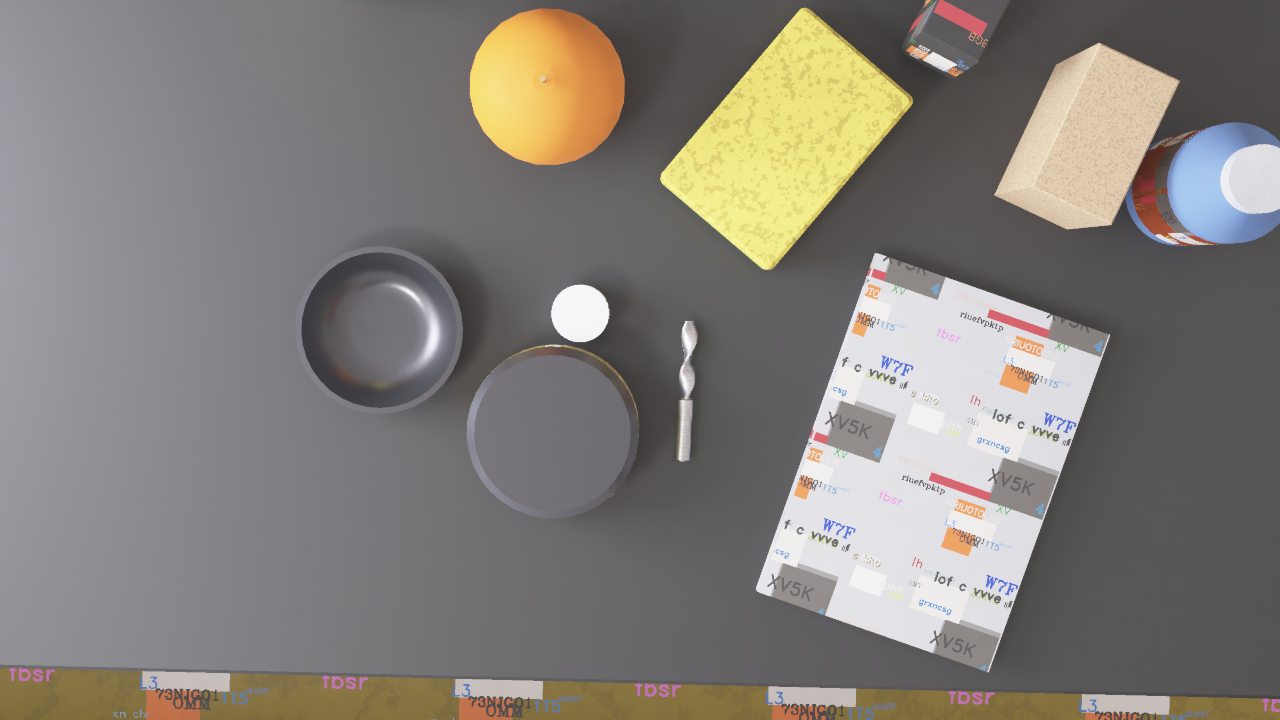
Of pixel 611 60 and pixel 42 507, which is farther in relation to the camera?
pixel 42 507

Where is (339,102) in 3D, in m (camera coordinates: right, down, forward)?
(-0.152, -0.130, 1.020)

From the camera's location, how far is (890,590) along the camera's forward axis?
1.018 metres

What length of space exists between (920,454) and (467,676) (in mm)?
257

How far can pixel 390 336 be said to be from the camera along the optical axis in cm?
102.1

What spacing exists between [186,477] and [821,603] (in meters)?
0.329

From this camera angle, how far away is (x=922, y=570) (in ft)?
3.339

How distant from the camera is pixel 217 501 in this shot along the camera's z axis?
1.029 m

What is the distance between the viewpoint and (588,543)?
102.9 cm

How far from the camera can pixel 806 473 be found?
1016 mm

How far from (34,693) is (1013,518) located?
125.9 centimetres

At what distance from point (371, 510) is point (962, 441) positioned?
0.301 meters

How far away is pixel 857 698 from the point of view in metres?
1.972

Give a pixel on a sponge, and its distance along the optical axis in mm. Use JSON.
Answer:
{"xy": [786, 139], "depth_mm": 991}

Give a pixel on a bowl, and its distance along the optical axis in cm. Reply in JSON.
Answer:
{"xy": [379, 330], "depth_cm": 102.1}

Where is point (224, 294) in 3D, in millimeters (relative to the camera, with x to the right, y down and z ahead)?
(-211, -33, 1024)

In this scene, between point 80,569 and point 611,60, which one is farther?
point 80,569

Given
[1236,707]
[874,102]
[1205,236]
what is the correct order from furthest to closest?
1. [1236,707]
2. [874,102]
3. [1205,236]

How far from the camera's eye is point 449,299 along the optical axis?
3.294 feet
